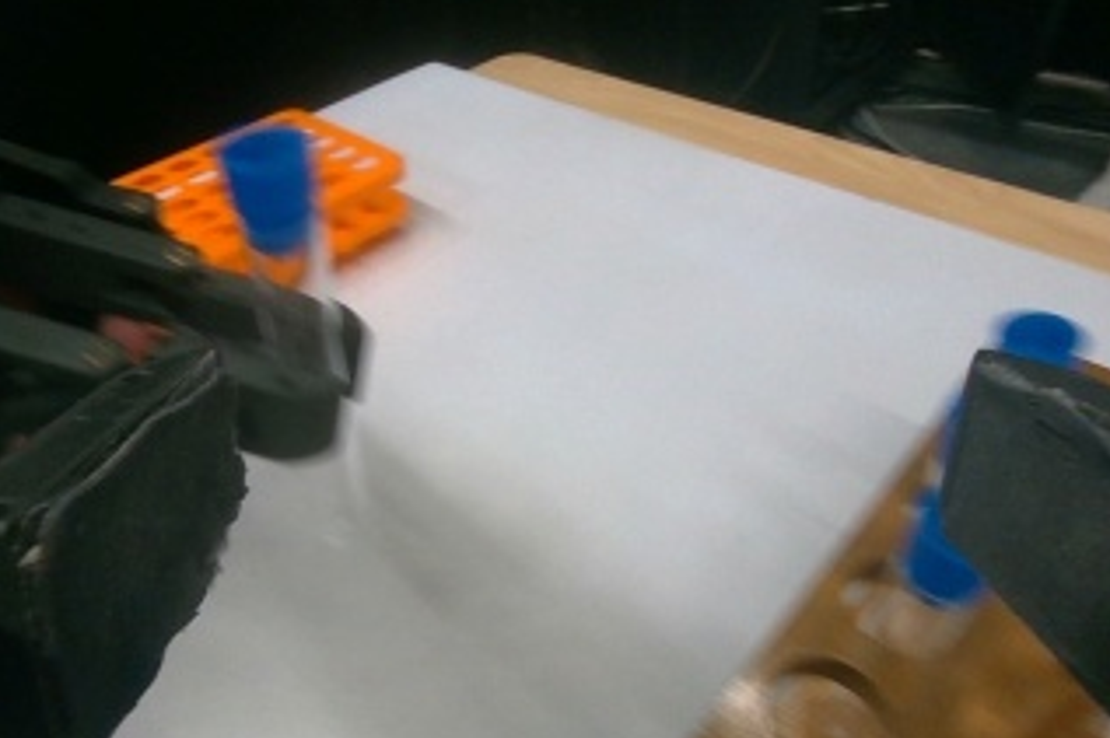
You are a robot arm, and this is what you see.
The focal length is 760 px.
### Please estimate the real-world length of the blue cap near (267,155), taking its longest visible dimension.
Roughly 0.8 in

